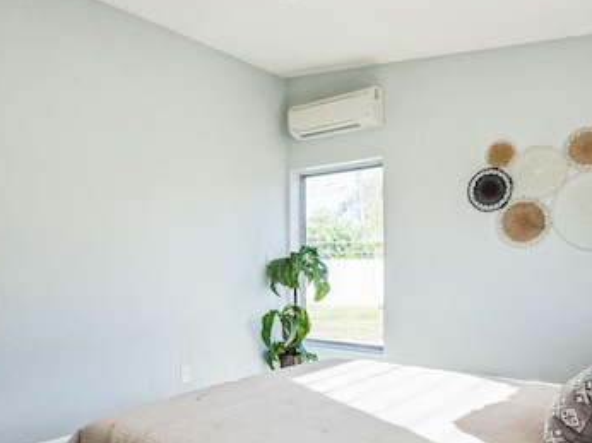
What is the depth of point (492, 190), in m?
3.646
